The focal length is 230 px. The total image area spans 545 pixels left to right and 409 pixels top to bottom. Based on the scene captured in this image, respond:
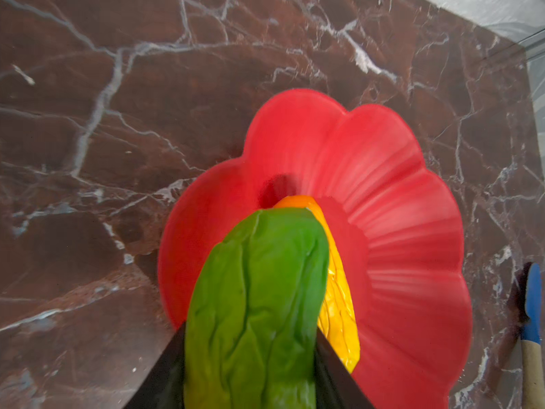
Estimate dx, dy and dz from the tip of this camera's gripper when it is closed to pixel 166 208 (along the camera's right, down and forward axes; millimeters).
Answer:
(-61, -48, 53)

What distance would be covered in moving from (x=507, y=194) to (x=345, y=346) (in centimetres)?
40.3

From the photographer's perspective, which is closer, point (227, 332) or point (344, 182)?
point (227, 332)

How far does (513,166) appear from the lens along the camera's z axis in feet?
1.332

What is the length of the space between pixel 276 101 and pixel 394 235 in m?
0.166

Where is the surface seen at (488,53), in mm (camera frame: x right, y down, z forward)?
(340, -224, 398)

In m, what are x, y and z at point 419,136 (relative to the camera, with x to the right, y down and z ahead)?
(0.172, -0.076, 0.290)

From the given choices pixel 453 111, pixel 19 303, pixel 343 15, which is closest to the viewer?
pixel 19 303

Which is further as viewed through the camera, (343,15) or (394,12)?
(394,12)

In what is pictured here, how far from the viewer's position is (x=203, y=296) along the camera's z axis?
6.8cm

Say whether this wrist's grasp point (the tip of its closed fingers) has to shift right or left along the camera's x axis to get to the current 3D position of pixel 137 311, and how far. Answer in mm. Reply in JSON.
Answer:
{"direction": "left", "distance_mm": 74}

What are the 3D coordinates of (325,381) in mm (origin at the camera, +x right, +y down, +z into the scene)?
(15, 47, 68)

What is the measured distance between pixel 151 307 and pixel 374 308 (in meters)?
0.192

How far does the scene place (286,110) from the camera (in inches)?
5.50

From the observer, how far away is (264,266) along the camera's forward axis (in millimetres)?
68

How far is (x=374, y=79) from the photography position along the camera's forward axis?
25.9cm

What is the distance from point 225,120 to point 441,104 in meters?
0.299

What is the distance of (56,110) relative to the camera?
121 millimetres

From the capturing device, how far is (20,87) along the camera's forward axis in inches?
4.48

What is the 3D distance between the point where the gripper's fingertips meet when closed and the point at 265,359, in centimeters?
3.4

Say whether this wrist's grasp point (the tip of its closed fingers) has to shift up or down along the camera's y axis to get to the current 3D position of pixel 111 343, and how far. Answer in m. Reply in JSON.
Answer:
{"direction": "down", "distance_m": 0.026}

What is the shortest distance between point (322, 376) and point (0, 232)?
164mm

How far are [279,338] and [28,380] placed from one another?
145 mm

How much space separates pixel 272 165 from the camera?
0.159 m

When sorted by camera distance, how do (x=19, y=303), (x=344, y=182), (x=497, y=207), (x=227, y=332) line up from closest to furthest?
1. (x=227, y=332)
2. (x=19, y=303)
3. (x=344, y=182)
4. (x=497, y=207)

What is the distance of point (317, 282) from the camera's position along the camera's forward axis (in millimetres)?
74

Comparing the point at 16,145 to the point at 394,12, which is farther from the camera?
the point at 394,12
